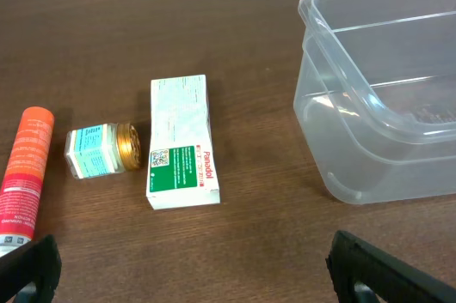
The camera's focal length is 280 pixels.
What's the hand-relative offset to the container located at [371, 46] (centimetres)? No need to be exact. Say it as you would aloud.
Fifteen centimetres right, five centimetres up and eighteen centimetres forward
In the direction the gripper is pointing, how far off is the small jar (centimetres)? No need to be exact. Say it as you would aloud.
Twelve centimetres
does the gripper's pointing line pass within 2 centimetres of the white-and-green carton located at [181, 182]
No
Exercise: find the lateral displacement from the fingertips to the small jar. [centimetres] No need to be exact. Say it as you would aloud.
Seven centimetres left
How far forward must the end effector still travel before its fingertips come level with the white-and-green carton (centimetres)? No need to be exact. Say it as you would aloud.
Ten centimetres
